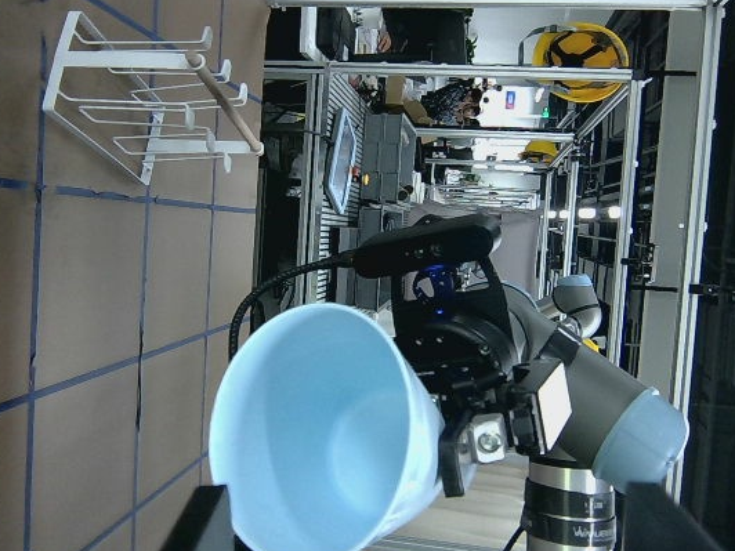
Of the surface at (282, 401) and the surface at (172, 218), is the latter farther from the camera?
Yes
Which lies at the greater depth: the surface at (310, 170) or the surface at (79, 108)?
Depth comparison of the surface at (310, 170) and the surface at (79, 108): the farther is the surface at (310, 170).
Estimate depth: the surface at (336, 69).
The surface at (336, 69) lies at roughly 197.3 cm from the camera.
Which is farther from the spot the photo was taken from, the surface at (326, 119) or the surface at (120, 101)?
Comparing the surface at (120, 101) and the surface at (326, 119), the more distant object is the surface at (326, 119).
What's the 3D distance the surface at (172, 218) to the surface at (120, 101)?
Going straight from the surface at (172, 218) to the surface at (120, 101) covers 24.7 cm.
